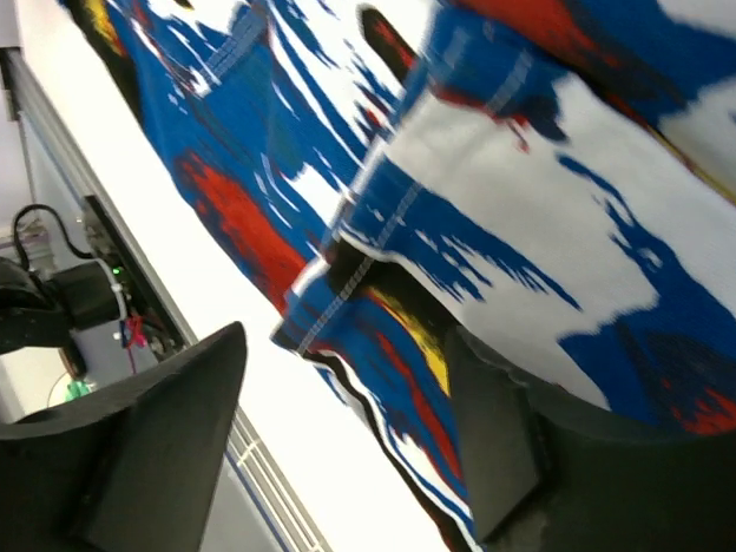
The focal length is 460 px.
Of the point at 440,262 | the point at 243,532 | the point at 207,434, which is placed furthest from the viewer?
the point at 243,532

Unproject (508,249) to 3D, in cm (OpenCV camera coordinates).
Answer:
(3.9, -0.7, 12.9)

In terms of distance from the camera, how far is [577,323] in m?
0.12

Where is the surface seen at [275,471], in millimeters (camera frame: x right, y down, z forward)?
(-73, 153, 358)

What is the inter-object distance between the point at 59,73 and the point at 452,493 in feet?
1.62

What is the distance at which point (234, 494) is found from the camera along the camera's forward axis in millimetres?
453

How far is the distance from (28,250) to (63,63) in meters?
0.39

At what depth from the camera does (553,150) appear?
0.11m

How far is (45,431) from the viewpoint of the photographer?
6.1cm

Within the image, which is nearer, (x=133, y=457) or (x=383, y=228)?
(x=133, y=457)

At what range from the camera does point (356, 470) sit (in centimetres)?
26.8

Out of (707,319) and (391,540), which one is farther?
(391,540)

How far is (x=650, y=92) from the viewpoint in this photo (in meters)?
0.10

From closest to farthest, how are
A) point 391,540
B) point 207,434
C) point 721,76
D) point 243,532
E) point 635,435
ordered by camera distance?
point 635,435 → point 721,76 → point 207,434 → point 391,540 → point 243,532

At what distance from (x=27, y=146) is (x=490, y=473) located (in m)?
0.75

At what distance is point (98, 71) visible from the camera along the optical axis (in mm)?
359

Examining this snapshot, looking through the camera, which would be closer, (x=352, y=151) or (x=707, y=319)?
(x=707, y=319)

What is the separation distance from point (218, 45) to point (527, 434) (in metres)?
0.20

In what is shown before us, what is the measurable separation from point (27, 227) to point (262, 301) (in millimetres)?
612

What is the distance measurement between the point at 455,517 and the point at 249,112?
0.19 metres

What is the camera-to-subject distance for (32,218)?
692mm

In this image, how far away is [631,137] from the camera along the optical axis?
94 millimetres

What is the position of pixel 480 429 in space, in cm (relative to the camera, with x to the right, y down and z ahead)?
(2.5, 3.4, 10.2)
